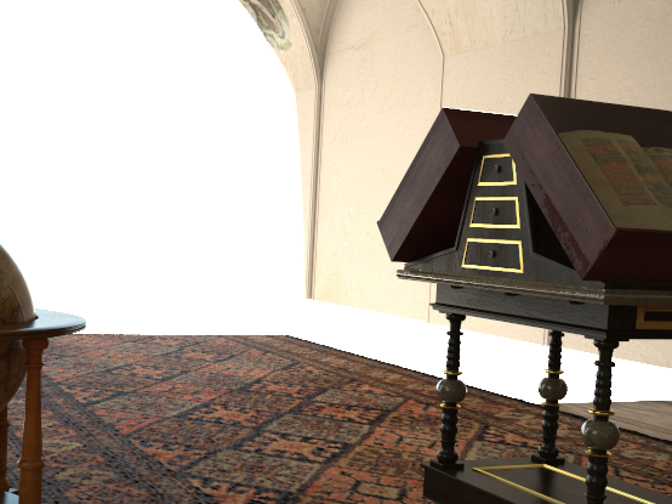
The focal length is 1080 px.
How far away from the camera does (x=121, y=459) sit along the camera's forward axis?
5.99 meters

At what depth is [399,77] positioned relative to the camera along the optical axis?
18.5 m

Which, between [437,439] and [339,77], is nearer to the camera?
[437,439]

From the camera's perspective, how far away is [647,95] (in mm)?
12930

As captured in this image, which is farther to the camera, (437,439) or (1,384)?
(437,439)

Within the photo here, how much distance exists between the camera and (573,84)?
14.2 m

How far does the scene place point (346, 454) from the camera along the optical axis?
21.1ft

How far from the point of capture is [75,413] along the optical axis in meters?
7.36

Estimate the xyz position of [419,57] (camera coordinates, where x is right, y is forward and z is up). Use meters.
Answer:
(1.37, 17.92, 3.19)

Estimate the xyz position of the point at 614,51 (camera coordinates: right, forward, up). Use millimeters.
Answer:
(3457, 13510, 2479)

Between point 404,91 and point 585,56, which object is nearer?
point 585,56

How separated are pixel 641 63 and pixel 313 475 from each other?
29.1 ft

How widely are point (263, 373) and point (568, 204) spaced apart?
19.9 ft

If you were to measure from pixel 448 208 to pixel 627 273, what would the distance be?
50.5 inches

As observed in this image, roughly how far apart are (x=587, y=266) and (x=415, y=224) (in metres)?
1.35

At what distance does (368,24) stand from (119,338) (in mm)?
9470

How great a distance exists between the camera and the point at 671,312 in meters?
4.42

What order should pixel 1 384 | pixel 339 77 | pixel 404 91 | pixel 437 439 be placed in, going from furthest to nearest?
pixel 339 77 → pixel 404 91 → pixel 437 439 → pixel 1 384

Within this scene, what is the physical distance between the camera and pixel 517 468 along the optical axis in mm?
5491

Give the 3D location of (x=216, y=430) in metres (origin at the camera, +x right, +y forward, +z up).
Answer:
(-0.78, 6.98, -1.17)

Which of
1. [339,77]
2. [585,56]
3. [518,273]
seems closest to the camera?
[518,273]

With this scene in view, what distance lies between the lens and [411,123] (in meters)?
18.0

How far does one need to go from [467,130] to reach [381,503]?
6.16ft
